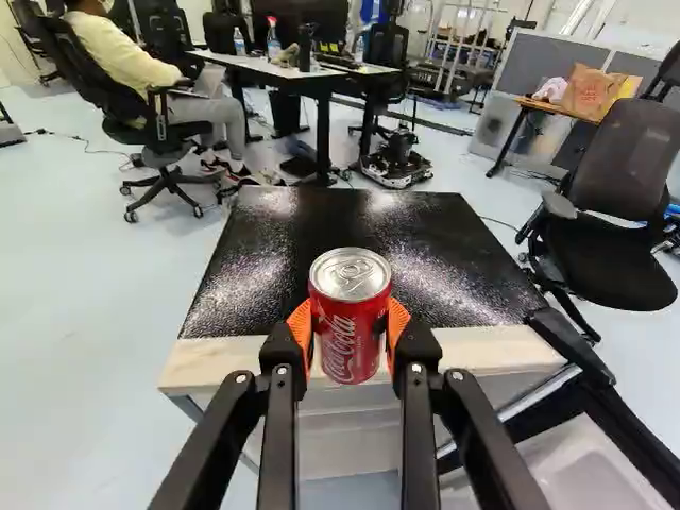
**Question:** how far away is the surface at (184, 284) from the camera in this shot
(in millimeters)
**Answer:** 1273

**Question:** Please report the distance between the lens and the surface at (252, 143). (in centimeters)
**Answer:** 275.1

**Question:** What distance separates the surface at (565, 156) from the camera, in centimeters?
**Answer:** 255.5

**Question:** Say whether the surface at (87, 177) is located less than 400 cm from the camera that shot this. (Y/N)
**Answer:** Y

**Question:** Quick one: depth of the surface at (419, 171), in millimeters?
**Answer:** 2310

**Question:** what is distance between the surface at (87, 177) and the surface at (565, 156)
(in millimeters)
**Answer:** 4316

